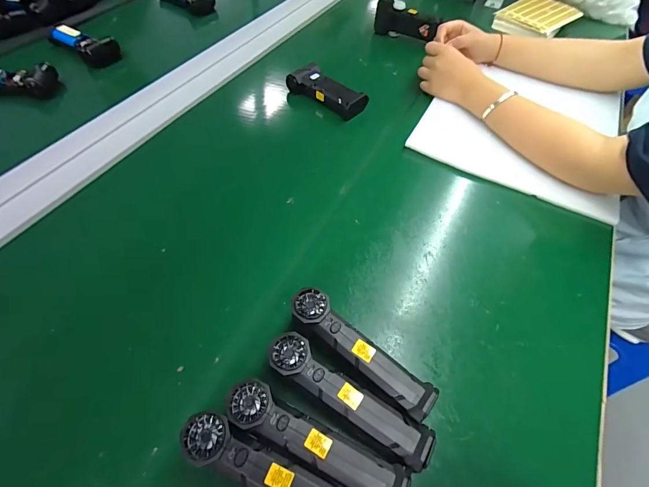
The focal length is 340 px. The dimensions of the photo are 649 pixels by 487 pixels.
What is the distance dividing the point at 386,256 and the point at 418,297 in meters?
0.067

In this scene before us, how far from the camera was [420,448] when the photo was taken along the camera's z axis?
0.870 ft

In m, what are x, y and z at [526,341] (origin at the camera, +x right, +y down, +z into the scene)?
(0.228, 0.111, 0.382)

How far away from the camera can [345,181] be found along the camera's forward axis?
52.6cm

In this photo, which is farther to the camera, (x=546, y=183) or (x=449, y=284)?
(x=546, y=183)

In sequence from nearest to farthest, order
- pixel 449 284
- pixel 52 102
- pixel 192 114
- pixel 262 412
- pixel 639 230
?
pixel 262 412 < pixel 449 284 < pixel 639 230 < pixel 52 102 < pixel 192 114

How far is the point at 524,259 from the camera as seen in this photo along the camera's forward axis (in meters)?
0.450

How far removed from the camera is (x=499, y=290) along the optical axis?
42.3cm

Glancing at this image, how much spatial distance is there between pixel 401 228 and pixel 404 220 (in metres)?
0.016

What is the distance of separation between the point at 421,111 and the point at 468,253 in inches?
11.60

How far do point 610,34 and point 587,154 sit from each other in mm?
679

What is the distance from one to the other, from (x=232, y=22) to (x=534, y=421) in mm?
1400

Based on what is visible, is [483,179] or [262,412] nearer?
[262,412]

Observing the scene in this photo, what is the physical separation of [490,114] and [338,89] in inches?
10.47

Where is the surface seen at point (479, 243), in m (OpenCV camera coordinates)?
(0.210, 0.000, 0.455)

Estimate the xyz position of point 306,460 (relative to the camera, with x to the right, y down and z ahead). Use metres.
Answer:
(-0.014, 0.168, 0.262)

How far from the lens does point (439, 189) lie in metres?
0.504

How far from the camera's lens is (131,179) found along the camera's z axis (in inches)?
31.53

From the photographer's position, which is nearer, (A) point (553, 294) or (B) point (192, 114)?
(A) point (553, 294)

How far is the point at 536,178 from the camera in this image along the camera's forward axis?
51.4cm

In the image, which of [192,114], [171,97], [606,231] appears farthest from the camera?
[192,114]

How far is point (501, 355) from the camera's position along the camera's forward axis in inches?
14.58

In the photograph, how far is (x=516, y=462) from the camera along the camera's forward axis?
12.34 inches
